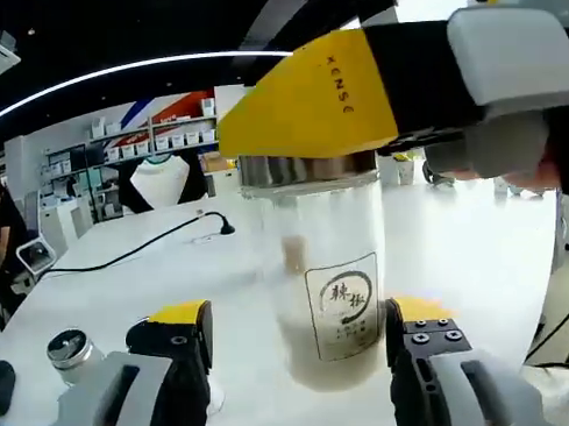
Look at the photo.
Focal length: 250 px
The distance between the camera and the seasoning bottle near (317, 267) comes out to 75 millimeters.
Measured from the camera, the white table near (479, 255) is 282 millimeters away.
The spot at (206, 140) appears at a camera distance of 4615 millimeters.
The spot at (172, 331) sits 82 millimeters from the camera.
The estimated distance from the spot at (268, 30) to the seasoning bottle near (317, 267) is 3891 millimeters.
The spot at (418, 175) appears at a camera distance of 947 millimeters.
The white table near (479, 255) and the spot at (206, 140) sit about 4962 millimeters from each other.
